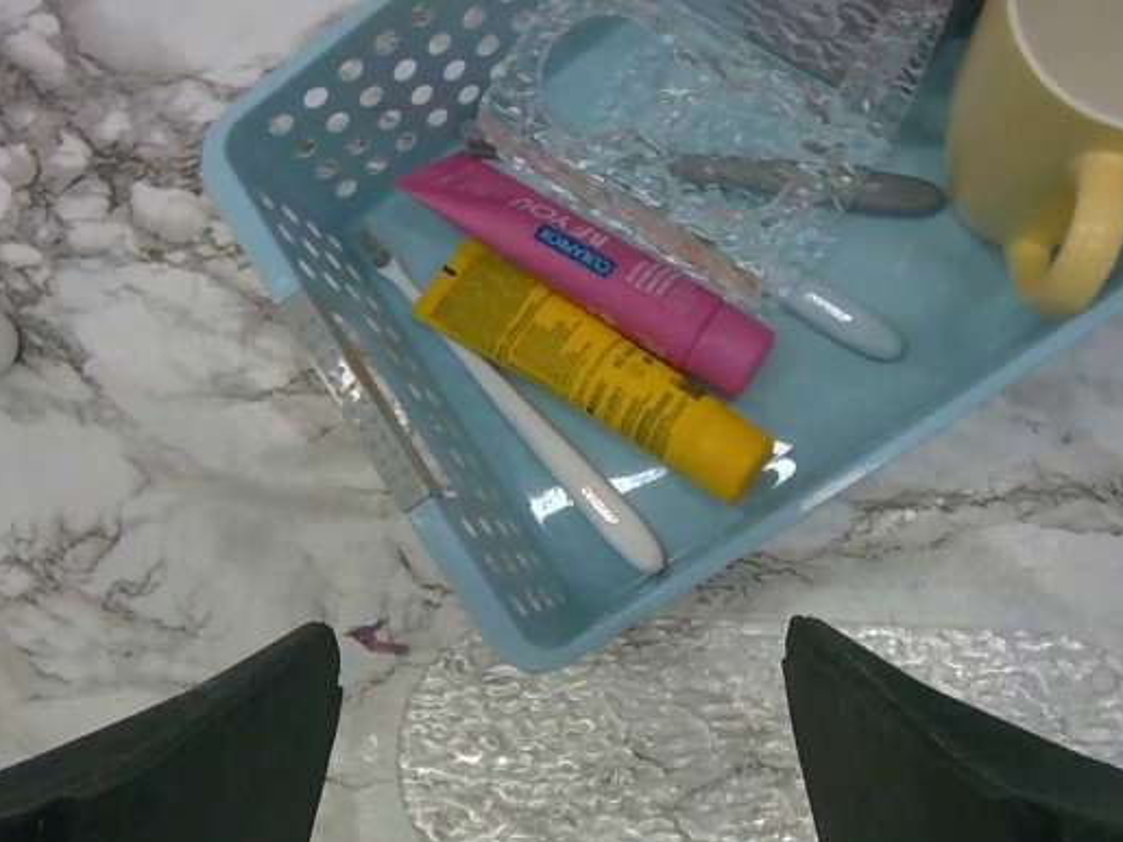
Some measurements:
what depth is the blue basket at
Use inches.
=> 12 inches
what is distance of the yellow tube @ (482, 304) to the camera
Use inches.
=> 13 inches
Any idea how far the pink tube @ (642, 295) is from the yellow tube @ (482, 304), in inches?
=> 3 inches
